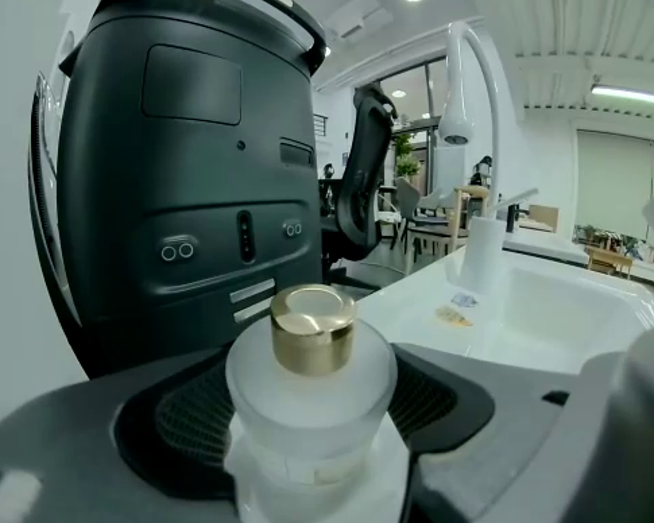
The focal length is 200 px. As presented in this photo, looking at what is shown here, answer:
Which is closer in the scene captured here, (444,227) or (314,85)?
(444,227)

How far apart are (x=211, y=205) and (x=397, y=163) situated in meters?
5.870

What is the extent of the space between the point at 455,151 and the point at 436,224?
3878 millimetres

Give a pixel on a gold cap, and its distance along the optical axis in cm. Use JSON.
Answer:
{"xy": [314, 325], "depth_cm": 5.9}

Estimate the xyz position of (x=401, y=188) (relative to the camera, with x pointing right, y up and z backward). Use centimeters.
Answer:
(72.8, 70.9, -185.8)

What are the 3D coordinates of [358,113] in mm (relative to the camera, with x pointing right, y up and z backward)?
(130, 581, -689)

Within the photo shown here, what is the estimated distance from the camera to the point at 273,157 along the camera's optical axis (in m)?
0.346

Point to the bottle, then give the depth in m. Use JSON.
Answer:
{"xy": [310, 409], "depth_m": 0.058}

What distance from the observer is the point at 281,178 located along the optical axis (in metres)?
0.373

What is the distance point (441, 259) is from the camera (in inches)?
13.48

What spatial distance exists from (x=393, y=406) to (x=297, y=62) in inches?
23.09

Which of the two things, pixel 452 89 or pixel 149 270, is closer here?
pixel 452 89

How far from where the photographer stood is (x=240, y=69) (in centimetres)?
24.6

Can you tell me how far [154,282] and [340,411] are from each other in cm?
30.2

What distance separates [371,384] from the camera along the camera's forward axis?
6.6 cm

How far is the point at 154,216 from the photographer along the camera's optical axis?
8.56 inches

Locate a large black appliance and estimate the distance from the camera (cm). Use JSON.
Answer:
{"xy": [193, 178], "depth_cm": 24.6}

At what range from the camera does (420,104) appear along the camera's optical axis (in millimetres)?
4187

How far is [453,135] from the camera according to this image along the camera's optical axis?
128 mm

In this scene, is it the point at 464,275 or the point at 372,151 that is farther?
the point at 372,151
